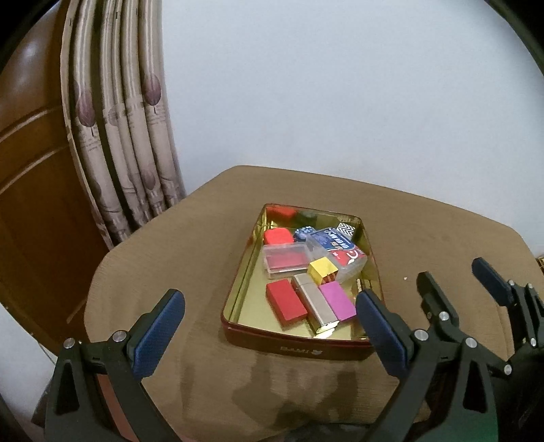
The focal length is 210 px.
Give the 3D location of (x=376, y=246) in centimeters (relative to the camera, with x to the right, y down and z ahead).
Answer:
(19.5, 3.0, 35.6)

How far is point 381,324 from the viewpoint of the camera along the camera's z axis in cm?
7.5

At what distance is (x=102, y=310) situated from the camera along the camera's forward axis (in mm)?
230

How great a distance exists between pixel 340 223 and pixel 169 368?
1.151 feet

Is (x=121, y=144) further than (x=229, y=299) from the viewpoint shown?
Yes

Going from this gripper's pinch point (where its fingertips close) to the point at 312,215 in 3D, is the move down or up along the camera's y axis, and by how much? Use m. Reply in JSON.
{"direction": "up", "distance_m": 0.063}

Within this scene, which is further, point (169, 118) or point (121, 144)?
point (169, 118)

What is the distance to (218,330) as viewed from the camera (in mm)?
222

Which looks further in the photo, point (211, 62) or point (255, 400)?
point (211, 62)

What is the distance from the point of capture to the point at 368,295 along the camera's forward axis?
3.62 inches

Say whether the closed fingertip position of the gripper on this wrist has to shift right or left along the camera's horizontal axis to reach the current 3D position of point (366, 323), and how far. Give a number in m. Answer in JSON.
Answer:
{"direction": "right", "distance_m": 0.047}

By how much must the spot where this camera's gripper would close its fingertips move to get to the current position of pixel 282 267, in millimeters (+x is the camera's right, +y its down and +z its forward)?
(15, 17, 160)

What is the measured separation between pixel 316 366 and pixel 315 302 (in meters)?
0.081

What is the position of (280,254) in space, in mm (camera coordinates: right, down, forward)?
(13, 36, 307)

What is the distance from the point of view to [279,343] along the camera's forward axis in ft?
0.617

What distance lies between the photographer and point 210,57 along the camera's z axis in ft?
1.686

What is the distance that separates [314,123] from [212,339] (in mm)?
598

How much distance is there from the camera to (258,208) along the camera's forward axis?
46.0 centimetres

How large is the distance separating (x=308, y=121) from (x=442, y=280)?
1.777 feet

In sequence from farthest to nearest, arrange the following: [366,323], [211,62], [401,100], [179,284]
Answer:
1. [211,62]
2. [401,100]
3. [179,284]
4. [366,323]

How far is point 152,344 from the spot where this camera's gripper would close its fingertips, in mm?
81

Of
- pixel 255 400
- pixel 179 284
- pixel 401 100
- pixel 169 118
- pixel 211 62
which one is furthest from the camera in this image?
pixel 169 118

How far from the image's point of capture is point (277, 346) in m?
0.193

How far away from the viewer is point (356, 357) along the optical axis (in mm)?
187

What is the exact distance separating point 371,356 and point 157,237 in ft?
1.243

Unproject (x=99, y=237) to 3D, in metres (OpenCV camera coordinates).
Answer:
(-0.740, 0.029, 0.680)

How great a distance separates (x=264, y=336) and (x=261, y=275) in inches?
4.94
